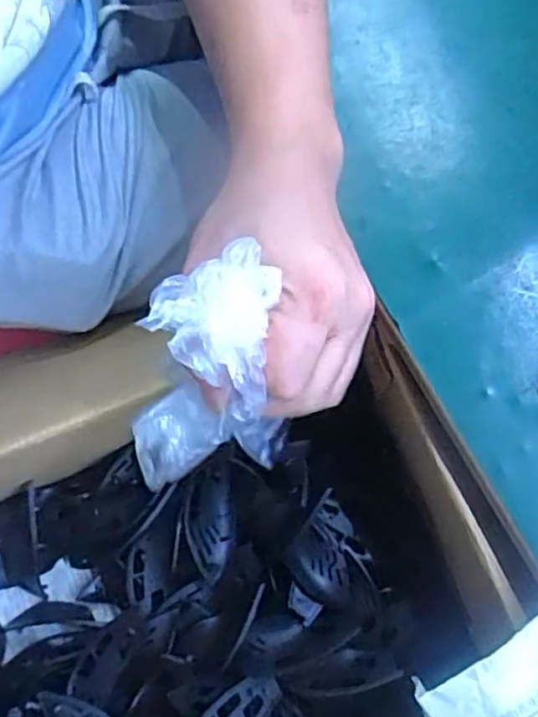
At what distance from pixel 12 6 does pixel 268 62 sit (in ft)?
0.370

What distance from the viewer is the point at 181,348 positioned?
0.867 feet

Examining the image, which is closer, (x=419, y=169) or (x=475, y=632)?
(x=419, y=169)

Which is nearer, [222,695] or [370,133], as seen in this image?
[370,133]

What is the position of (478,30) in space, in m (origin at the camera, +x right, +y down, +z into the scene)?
(0.131, -0.205, 0.394)

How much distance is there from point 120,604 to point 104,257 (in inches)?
9.81

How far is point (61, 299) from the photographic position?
433 mm

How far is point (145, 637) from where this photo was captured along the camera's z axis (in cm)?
44.7

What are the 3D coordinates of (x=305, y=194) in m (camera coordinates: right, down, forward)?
(0.018, -0.075, 0.298)

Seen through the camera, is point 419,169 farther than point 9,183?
No

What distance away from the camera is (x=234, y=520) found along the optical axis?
0.466m

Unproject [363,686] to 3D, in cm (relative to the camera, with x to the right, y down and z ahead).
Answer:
(6.4, 21.6, 42.6)

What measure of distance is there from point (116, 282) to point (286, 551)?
0.693 ft

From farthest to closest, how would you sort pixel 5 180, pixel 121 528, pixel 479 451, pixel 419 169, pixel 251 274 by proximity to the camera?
pixel 121 528
pixel 5 180
pixel 419 169
pixel 479 451
pixel 251 274

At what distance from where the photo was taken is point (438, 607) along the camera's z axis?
43.3 cm

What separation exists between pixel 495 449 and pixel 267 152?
18.6 cm

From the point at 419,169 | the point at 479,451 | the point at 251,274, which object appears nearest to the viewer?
the point at 251,274

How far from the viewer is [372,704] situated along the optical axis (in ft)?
1.396

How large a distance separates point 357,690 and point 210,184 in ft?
1.128

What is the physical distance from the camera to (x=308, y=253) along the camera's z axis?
11.03 inches

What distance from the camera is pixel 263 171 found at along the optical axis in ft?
0.985

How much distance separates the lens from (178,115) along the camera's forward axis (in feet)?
1.407

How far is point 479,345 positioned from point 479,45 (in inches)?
7.71
